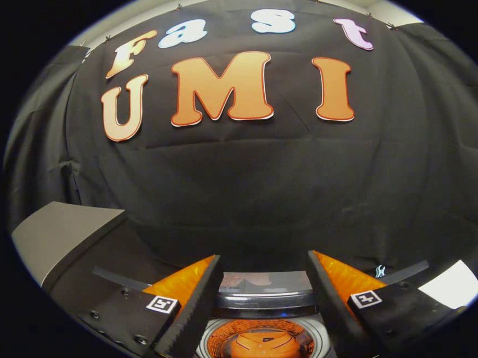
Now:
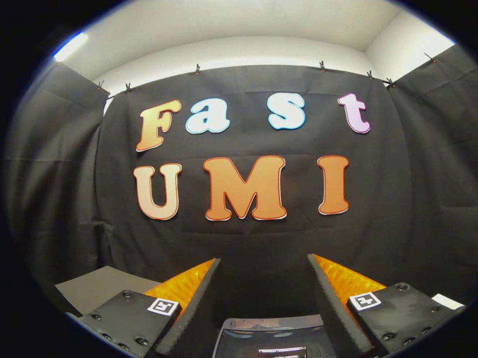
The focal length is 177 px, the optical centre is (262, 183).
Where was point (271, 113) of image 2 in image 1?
[254, 22]
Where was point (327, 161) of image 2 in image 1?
[324, 62]
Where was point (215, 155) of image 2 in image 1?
[186, 58]
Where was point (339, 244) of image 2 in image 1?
[344, 164]
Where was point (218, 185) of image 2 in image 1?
[187, 85]
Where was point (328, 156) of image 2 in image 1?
[325, 58]
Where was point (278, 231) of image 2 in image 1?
[263, 137]
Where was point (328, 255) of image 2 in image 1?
[330, 180]
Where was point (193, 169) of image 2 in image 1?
[160, 77]
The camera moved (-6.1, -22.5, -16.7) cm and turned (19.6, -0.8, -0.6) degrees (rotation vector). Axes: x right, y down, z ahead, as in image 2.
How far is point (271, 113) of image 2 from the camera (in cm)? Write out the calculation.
In image 1: (254, 22)
Lens distortion: too large to triangulate
Depth by eye ≈ 84.8 cm
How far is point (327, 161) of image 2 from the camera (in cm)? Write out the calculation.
In image 1: (324, 62)
Lens distortion: too large to triangulate
Depth by eye ≈ 83.2 cm
